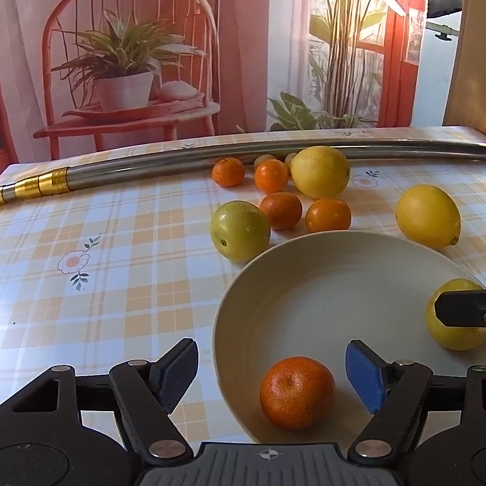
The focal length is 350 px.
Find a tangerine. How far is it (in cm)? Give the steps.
Position in the image: (298, 392)
Opposite edges: (259, 393), (335, 393)
Apparent size = 335 - 259 = 76 px
True size ≈ 3.7 cm
Depth = focal length × true size / apparent size = 350 × 3.7 / 76 = 17.0 cm
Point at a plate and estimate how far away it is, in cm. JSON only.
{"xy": [323, 293], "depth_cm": 24.8}
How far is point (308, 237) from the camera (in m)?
0.257
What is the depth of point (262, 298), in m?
0.231
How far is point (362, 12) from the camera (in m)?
0.623
